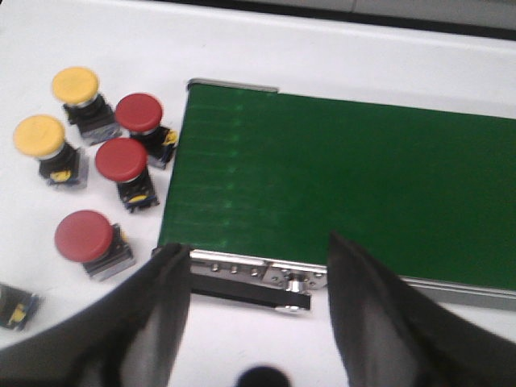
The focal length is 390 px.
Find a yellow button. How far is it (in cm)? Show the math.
Pixel: (76, 84)
Opposite edges: (52, 85), (97, 85)
Apparent size = 97 − 52 = 45 px
True size ≈ 3.6 cm
Distance from the camera = focal length × true size / apparent size = 390 × 3.6 / 45 = 31.2 cm
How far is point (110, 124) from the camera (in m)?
0.372
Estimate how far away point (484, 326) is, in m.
0.339
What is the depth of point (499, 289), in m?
0.284
